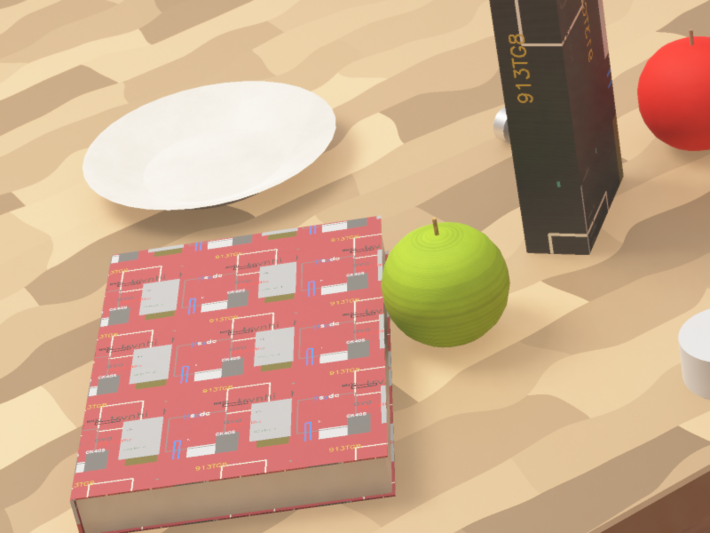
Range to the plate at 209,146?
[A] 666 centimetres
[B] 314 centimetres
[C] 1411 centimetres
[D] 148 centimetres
[D] 148 centimetres
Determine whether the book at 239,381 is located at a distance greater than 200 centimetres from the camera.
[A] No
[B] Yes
[A] No
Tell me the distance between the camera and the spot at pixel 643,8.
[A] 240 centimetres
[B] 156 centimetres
[B] 156 centimetres
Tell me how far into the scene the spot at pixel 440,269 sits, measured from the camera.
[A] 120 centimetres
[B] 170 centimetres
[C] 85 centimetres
[A] 120 centimetres
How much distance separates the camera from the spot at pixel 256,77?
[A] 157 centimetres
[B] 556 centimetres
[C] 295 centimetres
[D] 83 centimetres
[A] 157 centimetres
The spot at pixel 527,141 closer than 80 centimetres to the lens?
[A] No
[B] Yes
[A] No
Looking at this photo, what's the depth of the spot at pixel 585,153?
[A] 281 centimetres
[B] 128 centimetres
[B] 128 centimetres
